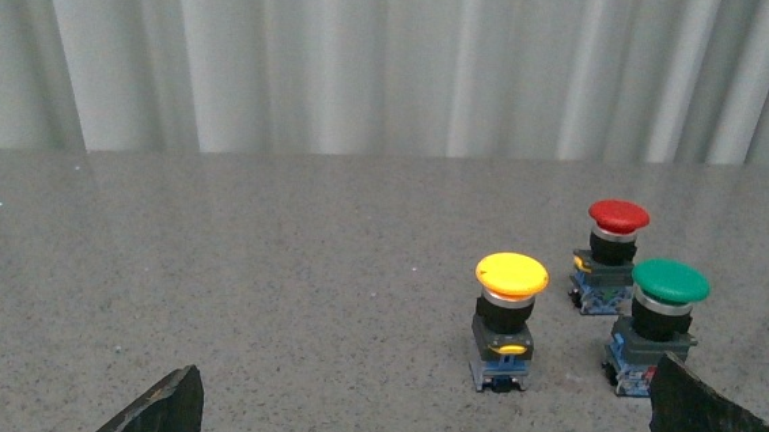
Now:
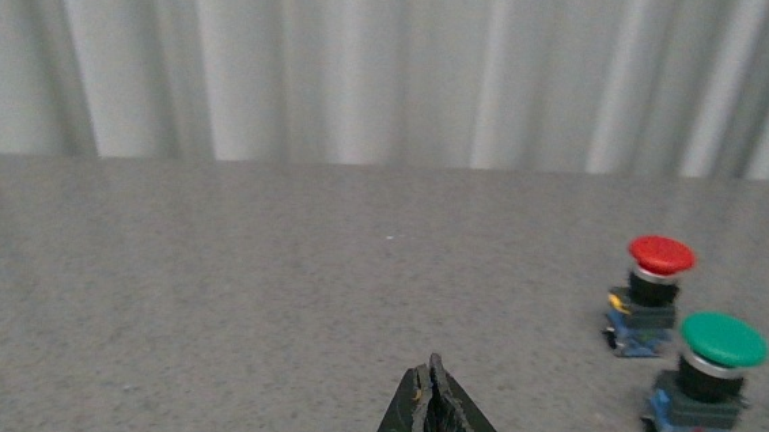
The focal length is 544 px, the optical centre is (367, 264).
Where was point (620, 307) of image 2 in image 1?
[582, 267]
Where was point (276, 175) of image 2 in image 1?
[259, 165]
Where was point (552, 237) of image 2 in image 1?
[523, 215]
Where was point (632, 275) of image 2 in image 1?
[592, 235]
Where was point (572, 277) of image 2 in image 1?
[542, 249]
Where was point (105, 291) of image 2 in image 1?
[94, 267]
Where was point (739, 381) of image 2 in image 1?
[686, 318]
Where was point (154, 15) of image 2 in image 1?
[138, 11]
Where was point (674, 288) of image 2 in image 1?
[632, 247]
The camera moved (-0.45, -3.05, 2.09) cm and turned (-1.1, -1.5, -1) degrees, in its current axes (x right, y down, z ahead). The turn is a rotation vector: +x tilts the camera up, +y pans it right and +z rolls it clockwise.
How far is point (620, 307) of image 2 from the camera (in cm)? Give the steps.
Same point in image 1: (582, 267)
Lens distortion: small
Without the rotation = (582, 267) rotated by (1.1, 1.5, 1) degrees = (599, 260)
Shift in y = 260 − 307 = -47 px
Pixels from centre = 260 − 264 = -4 px
Depth = (focal length × move down − pixels from centre × move ahead) ÷ shift = (544 × (-3.05) − (-4) × 2.09) ÷ (-47) = (-1659.2 − (-8.36)) ÷ (-47) = -1650.84 ÷ (-47) = 35.1 cm
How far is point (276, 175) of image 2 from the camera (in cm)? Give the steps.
Same point in image 1: (259, 165)
Lens distortion: small
Without the rotation = (259, 165) rotated by (1.1, 1.5, 1) degrees = (275, 153)
Shift in y = 153 − 175 = -22 px
Pixels from centre = 153 − 264 = -111 px
Depth = (focal length × move down − pixels from centre × move ahead) ÷ shift = (544 × (-3.05) − (-111) × 2.09) ÷ (-22) = (-1659.2 − (-231.99)) ÷ (-22) = -1427.21 ÷ (-22) = 64.9 cm
